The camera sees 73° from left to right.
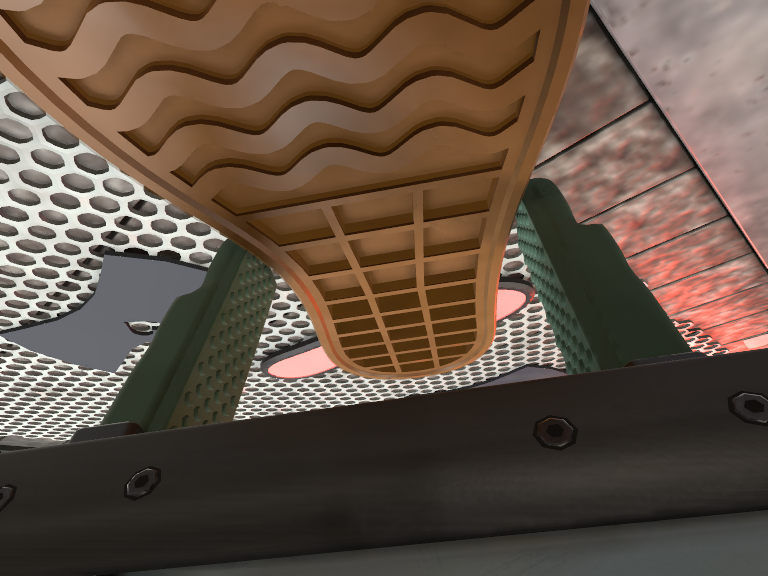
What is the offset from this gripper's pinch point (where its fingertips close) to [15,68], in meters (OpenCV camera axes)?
(-0.062, -0.021, -0.067)

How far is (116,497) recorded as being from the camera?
0.06 metres

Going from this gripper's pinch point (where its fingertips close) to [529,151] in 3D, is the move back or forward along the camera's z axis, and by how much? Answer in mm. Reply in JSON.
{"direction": "back", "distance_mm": 38}

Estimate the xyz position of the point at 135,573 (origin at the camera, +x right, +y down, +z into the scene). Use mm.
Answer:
(-27, 31, 56)

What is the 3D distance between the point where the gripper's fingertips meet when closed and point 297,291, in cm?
3.4

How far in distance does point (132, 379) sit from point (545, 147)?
20.8 centimetres

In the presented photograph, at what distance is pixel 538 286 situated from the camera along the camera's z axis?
0.408ft

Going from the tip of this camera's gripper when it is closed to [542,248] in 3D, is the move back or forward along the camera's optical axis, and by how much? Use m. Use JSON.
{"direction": "back", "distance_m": 0.038}

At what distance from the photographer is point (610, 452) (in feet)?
0.18

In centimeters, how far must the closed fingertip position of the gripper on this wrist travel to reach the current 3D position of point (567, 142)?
13.7

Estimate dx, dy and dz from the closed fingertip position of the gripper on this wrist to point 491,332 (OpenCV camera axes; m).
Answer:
(0.041, 0.032, 0.053)

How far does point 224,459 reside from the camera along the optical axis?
2.57 inches

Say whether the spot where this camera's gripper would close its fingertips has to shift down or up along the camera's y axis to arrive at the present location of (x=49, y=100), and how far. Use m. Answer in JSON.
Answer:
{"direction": "up", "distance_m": 0.018}

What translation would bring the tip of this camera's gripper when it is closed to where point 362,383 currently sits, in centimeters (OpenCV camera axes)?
(-2.3, 11.2, 37.7)

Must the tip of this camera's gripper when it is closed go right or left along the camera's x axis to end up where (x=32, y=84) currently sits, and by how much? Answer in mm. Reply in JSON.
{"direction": "left", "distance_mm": 61}

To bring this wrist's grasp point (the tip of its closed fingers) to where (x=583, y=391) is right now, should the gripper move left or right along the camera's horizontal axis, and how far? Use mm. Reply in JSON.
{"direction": "right", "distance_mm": 23}

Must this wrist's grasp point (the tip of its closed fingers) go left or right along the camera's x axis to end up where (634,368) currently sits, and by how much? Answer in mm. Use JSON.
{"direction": "right", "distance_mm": 29}
